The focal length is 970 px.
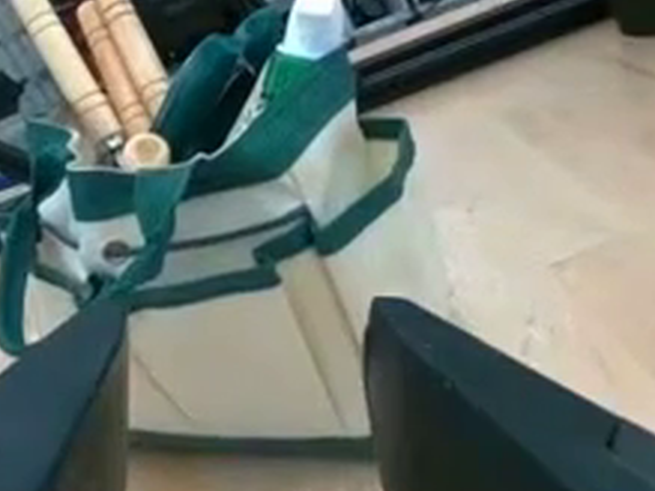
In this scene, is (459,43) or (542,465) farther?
(459,43)

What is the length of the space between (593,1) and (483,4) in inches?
6.92

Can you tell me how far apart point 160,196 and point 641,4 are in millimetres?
481

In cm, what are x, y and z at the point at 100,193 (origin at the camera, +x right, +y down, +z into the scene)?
(-7.9, -1.8, 33.1)

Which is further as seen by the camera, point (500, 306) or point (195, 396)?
point (500, 306)

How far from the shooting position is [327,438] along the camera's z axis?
0.388m

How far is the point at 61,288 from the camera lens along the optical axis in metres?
0.369

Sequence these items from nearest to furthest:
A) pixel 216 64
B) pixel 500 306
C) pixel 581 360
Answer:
pixel 216 64, pixel 581 360, pixel 500 306

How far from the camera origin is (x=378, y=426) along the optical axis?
10.6 centimetres

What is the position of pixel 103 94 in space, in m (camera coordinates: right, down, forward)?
(-0.115, -0.077, 0.482)

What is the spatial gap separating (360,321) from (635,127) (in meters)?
0.298

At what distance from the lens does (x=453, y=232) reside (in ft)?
1.781

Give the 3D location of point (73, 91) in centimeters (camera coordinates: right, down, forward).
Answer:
(-12.7, -7.7, 47.0)

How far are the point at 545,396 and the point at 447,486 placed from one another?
0.012 m

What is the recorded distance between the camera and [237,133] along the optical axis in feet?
1.074

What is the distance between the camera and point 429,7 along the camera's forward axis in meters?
2.383

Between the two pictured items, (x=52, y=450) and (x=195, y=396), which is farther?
(x=195, y=396)

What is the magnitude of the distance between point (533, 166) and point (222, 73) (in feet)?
0.879

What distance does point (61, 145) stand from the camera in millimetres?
402

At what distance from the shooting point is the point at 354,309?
0.349m

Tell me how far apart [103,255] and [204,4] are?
29.6 centimetres

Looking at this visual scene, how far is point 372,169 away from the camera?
1.210ft

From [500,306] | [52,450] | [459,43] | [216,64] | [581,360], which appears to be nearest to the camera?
[52,450]
